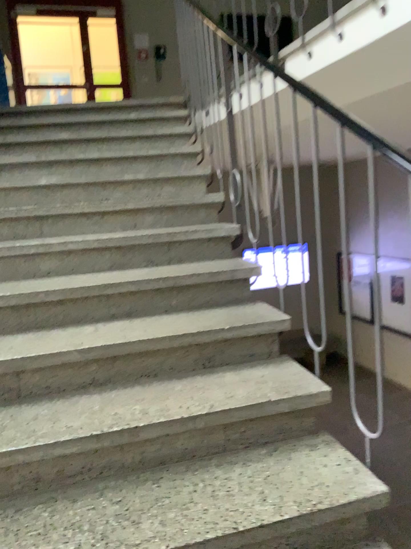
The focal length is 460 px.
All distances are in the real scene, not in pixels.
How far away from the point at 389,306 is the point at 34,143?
2699 mm

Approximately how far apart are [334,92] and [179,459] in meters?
2.28

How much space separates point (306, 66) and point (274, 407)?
2050mm

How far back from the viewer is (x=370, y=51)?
2.20 meters

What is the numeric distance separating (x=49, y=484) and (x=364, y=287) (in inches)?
40.6

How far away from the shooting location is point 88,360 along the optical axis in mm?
1568

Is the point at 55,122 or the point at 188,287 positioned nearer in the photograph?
the point at 188,287

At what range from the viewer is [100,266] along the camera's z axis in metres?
2.10

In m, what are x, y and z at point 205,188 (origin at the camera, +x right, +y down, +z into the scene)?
(0.01, -0.46, 2.64)

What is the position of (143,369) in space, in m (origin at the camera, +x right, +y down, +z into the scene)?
(-0.22, 0.35, 1.62)

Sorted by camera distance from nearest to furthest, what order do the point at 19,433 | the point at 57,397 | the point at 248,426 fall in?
the point at 19,433, the point at 248,426, the point at 57,397

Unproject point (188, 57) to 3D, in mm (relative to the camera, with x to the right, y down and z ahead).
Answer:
(-119, -1550, 3369)

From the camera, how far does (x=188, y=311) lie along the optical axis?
6.20 ft

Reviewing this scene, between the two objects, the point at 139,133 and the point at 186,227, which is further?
the point at 139,133

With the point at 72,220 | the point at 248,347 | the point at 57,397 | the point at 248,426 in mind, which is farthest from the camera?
the point at 72,220

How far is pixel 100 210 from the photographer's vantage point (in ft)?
7.78

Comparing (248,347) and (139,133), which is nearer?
(248,347)

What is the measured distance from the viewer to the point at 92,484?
1278mm

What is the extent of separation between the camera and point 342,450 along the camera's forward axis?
1.37m

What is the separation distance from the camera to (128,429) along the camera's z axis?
1306 mm

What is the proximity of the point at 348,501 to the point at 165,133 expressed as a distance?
2.73m

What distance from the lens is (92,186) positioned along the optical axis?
2561mm

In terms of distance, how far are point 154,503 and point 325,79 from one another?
2360 mm
